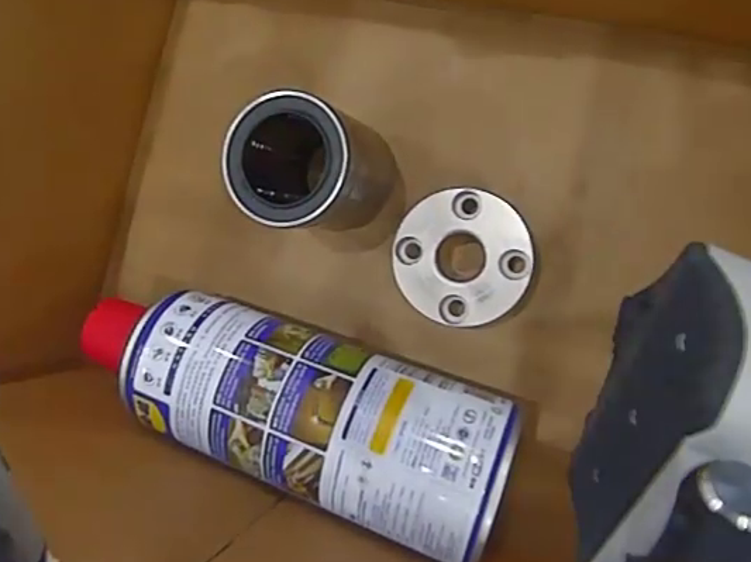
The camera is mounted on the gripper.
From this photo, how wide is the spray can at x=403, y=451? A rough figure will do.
6 cm or so.
